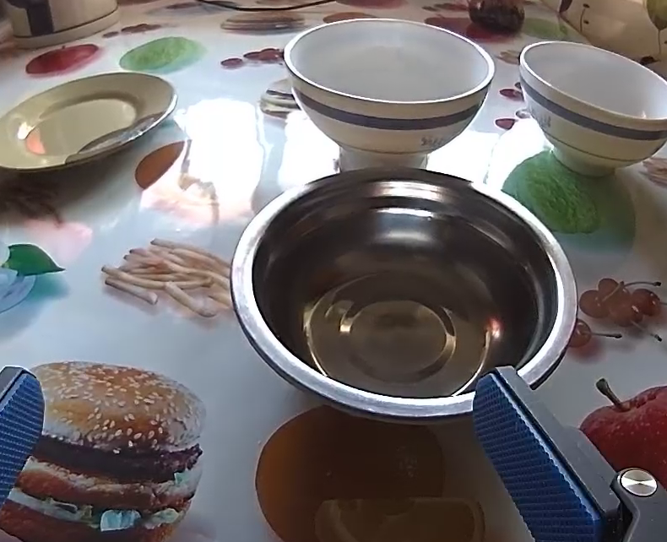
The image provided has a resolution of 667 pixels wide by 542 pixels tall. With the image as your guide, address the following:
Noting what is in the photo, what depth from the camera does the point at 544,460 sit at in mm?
84

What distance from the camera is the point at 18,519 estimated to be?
0.473ft

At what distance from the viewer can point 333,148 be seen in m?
0.322

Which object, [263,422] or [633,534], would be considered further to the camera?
[263,422]

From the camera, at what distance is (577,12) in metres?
0.589

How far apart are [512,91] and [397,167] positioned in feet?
0.726

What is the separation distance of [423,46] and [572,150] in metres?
0.109

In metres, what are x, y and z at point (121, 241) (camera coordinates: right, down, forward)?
(-0.111, -0.015, 0.255)

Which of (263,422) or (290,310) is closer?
(263,422)

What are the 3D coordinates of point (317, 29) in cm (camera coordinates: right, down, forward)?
(-0.7, -14.1, 28.3)

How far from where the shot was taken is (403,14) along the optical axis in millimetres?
544

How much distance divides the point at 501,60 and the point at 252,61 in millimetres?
233

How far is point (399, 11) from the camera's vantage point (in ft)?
1.827

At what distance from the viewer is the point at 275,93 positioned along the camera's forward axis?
14.97 inches

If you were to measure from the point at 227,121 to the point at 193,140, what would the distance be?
3.3 cm

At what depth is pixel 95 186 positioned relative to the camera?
291mm

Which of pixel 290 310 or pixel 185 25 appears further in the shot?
pixel 185 25
